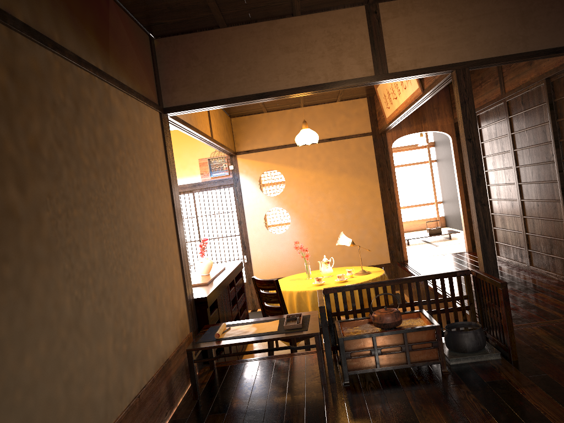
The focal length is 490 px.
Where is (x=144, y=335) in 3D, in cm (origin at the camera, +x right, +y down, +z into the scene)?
(-78, 78, 277)

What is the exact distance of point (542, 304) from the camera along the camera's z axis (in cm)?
420

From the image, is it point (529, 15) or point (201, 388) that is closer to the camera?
point (201, 388)

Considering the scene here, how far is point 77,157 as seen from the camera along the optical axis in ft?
7.38

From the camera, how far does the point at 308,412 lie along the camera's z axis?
2.76 meters

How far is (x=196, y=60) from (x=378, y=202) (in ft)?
14.8

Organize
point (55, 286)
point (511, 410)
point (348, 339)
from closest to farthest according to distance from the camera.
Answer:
point (55, 286), point (511, 410), point (348, 339)

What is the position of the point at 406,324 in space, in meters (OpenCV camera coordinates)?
(0.84, 0.87, 3.32)

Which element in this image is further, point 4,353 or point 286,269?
point 286,269

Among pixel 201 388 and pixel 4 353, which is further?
pixel 201 388

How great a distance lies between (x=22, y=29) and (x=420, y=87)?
3.62m

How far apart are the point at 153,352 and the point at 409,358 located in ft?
5.14

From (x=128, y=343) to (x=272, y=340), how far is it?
981 millimetres

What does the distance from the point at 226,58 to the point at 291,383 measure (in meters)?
2.42

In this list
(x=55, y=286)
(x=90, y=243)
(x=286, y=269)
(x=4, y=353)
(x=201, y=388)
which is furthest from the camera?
(x=286, y=269)

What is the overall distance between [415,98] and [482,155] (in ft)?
6.99

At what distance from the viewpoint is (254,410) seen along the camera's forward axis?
2.90 m

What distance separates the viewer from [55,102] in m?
2.12

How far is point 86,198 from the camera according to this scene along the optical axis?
7.48 ft

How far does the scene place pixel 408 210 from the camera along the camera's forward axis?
15.9 m

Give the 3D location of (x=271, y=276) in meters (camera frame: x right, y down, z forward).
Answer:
(-0.16, 1.24, 7.67)

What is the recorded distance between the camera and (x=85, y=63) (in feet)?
8.04

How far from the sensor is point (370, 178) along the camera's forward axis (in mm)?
7582
